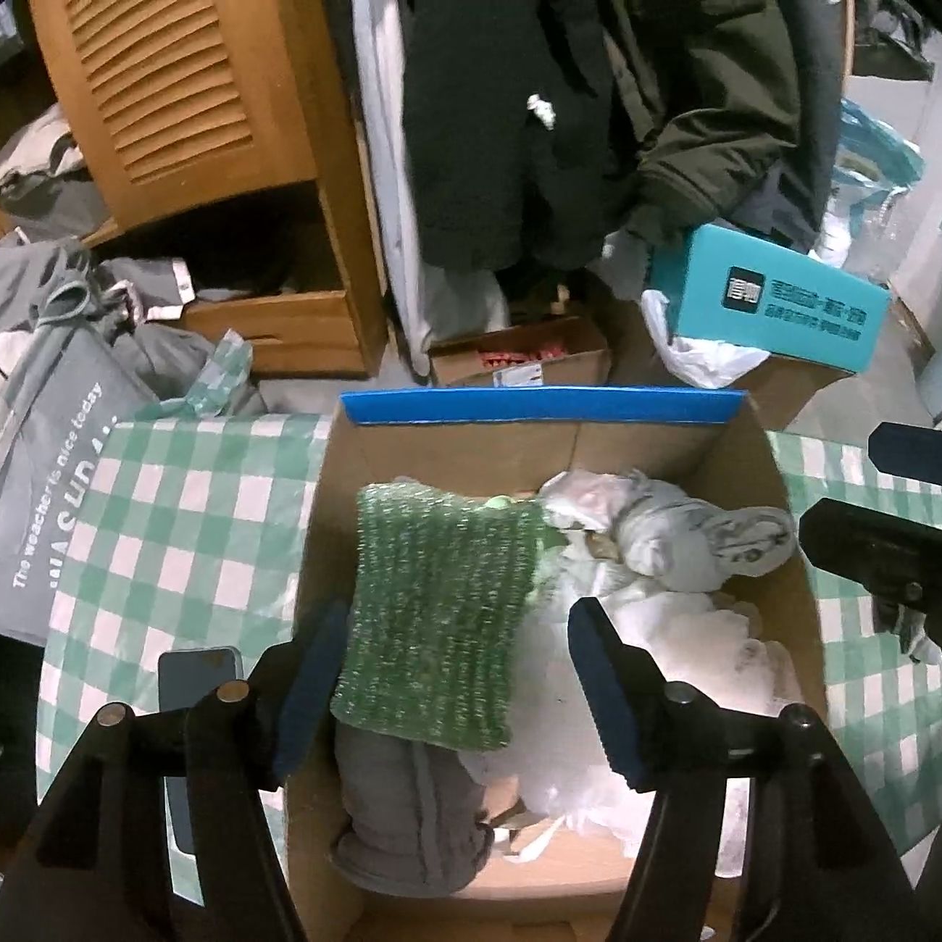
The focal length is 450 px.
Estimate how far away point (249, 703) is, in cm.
6.9
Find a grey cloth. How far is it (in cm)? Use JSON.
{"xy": [419, 838], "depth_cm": 15.4}
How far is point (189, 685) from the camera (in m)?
0.258
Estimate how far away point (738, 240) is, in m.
0.342
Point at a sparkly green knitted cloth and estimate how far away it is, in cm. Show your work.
Location: (443, 564)
Opposite edges: (354, 603), (515, 628)
Size in pixels = √((515 - 354)² + (628 - 603)²) = 163 px
Physical size ≈ 6.5 cm
Distance = focal length × physical size / size in pixels = 450 × 6.5 / 163 = 17.9 cm
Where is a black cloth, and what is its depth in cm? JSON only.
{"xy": [507, 188], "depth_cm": 38.5}
